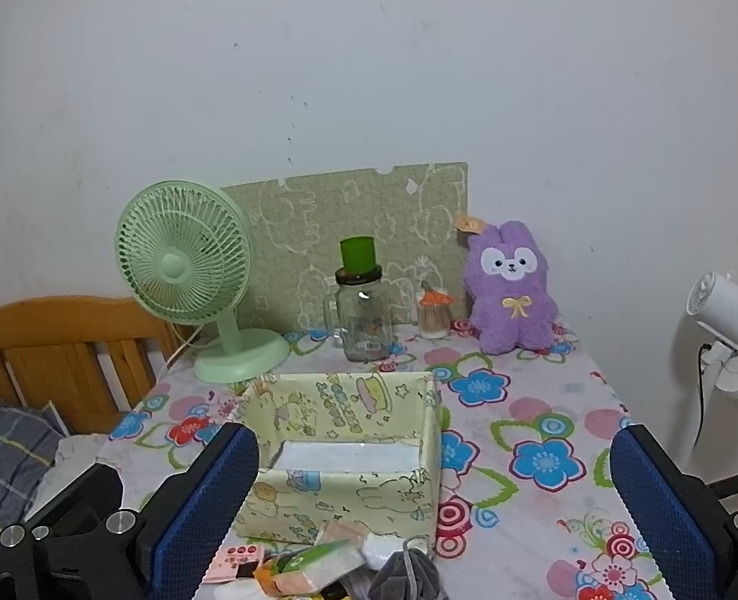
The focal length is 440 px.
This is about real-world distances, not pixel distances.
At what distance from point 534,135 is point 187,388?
2.344 feet

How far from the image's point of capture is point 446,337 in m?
0.735

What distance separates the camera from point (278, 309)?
0.834m

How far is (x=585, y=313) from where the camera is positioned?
0.778 meters

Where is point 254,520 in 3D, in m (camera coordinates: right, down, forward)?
(-0.109, 0.194, 0.351)

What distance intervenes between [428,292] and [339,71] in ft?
1.323

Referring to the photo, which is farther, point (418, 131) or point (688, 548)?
point (418, 131)

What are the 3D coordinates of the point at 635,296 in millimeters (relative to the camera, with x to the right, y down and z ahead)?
(519, -8, 754)

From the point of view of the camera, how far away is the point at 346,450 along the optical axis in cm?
46.9

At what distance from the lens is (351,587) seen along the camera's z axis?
285 millimetres

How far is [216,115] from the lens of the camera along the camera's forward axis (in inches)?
28.18

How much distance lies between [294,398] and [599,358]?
642mm

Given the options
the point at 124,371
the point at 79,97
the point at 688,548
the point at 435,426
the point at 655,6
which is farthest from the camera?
the point at 124,371

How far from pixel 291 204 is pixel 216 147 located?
0.182m

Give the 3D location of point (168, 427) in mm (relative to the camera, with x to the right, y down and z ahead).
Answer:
(-291, 177, 565)

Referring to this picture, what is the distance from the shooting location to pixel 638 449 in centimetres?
8.6

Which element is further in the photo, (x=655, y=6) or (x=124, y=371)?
(x=124, y=371)

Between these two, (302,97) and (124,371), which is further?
(124,371)

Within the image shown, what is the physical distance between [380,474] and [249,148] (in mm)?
621

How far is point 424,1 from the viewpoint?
614 mm

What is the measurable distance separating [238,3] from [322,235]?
0.466m

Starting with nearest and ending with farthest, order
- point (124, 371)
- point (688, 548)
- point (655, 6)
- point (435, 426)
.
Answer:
point (688, 548), point (435, 426), point (655, 6), point (124, 371)

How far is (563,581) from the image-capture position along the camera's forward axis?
27.6 centimetres
